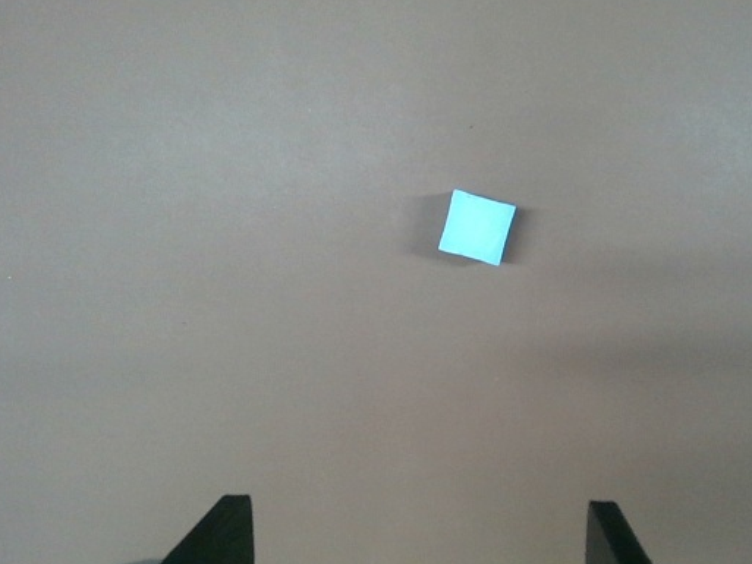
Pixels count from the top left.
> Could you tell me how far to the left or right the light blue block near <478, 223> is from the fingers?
3.1 centimeters to the right, more or less.
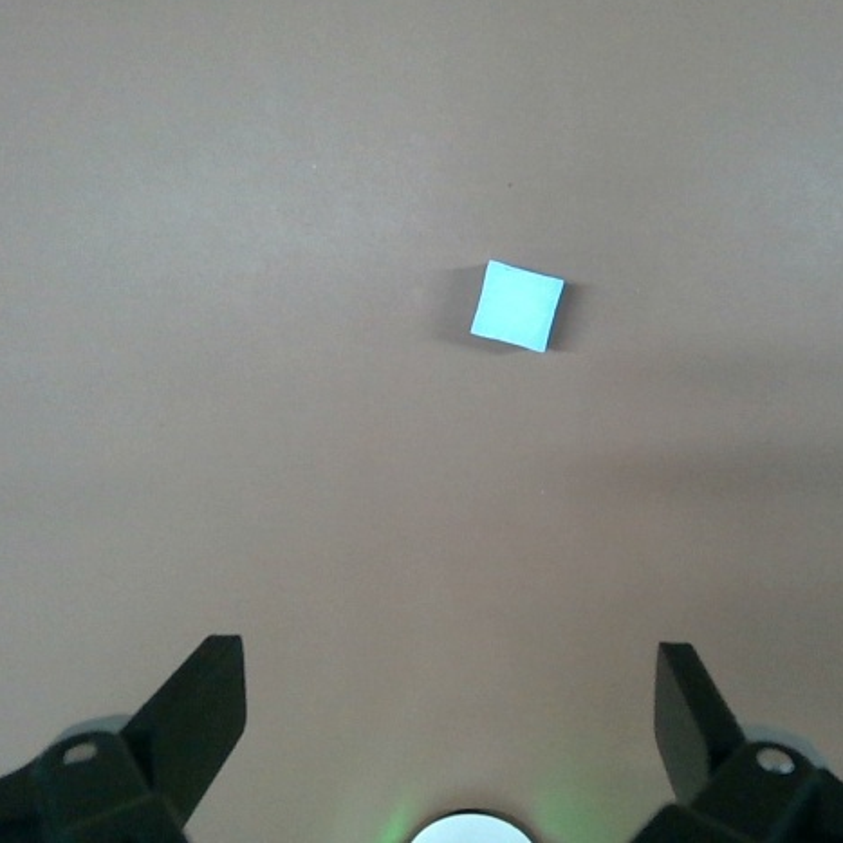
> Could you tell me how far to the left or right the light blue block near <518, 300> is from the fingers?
2.8 centimeters to the right, more or less.
